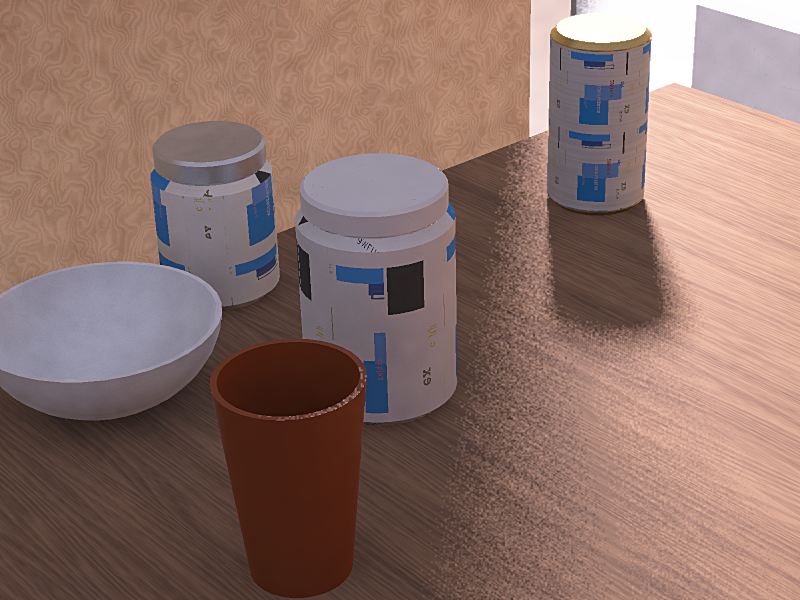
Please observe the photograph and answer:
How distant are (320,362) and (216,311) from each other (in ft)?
0.530

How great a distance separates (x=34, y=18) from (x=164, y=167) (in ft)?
0.727

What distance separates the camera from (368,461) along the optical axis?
0.838 m

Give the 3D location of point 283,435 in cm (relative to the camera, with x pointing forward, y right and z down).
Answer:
(68.8, -5.0, 5.8)

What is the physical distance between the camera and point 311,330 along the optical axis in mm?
855

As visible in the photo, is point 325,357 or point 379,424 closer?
point 325,357

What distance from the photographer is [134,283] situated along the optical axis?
94.5cm

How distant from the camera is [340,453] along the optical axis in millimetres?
706

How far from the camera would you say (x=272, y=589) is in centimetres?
74.3

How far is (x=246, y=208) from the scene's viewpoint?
95.5 centimetres

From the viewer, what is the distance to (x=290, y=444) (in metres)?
0.691

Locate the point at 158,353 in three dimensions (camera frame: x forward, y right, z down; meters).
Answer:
(0.930, -0.139, 0.031)

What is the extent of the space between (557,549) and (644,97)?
0.394 m

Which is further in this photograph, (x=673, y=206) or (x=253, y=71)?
(x=253, y=71)

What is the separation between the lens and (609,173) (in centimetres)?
107.0

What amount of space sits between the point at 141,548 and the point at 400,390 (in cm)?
16.1

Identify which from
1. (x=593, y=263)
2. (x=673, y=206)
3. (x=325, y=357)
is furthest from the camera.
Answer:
(x=673, y=206)

